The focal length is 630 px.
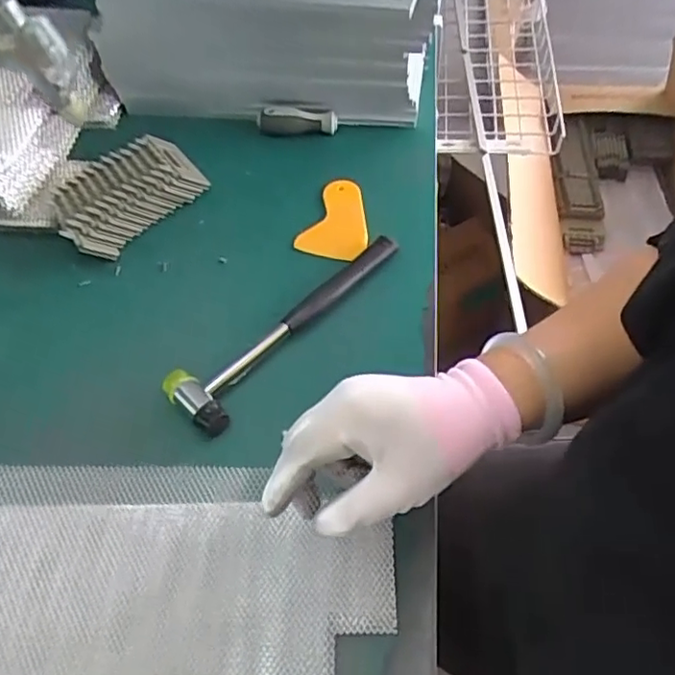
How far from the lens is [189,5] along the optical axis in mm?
595

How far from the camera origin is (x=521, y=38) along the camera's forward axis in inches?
42.36

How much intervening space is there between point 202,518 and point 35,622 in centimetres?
11.9

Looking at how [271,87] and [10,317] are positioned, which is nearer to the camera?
[10,317]

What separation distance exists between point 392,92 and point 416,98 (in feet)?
0.09

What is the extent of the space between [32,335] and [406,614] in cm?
41.4

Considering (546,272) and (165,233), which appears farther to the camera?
(546,272)

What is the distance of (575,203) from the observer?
1.12 meters

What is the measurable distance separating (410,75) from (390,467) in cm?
43.4

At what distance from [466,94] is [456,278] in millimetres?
402

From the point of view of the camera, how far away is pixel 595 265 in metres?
1.10

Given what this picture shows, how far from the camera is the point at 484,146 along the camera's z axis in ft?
3.13

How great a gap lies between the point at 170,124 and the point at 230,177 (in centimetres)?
11.4

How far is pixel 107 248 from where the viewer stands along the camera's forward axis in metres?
0.60

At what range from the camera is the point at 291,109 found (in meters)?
0.68

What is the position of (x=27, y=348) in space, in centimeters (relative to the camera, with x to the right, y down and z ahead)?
(-28.7, 1.0, 58.0)

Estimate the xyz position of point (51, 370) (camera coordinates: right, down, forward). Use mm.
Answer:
(-262, 30, 575)

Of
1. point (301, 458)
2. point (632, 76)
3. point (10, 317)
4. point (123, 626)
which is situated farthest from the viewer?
point (632, 76)

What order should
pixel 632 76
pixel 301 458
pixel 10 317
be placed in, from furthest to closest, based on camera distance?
1. pixel 632 76
2. pixel 10 317
3. pixel 301 458

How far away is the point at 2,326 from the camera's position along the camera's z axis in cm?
58.5

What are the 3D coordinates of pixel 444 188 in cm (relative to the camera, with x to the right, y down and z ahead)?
(21.9, -30.6, 128.8)

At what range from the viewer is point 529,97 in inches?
39.46

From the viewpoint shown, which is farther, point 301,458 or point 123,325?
point 123,325
